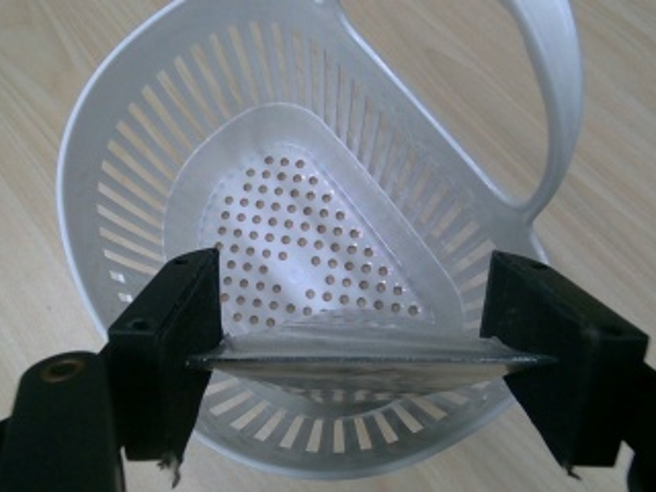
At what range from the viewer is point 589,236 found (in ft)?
0.759

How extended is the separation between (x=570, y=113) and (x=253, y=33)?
0.408 ft

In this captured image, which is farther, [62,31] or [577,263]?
[62,31]

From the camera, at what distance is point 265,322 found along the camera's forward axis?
0.220 m

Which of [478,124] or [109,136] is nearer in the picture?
[109,136]

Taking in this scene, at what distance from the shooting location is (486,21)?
263 mm

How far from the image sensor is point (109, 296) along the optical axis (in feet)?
0.442

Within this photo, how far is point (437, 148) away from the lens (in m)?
0.140

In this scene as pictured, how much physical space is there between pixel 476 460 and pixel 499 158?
15.1cm

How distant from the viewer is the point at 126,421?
70 millimetres

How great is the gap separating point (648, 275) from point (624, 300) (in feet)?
0.061

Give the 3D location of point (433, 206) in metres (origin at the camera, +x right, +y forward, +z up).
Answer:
(0.039, 0.168, 0.015)

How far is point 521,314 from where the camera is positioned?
90mm

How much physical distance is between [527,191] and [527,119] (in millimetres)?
42

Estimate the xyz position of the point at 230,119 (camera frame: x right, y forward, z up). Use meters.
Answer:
(-0.047, 0.212, 0.061)

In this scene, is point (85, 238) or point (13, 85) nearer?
point (85, 238)

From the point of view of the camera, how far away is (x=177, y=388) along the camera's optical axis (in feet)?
0.244

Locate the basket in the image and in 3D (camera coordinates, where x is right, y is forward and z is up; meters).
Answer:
(306, 247), at (-0.011, 0.229, -0.001)

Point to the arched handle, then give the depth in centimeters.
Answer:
(552, 101), 9.0 centimeters
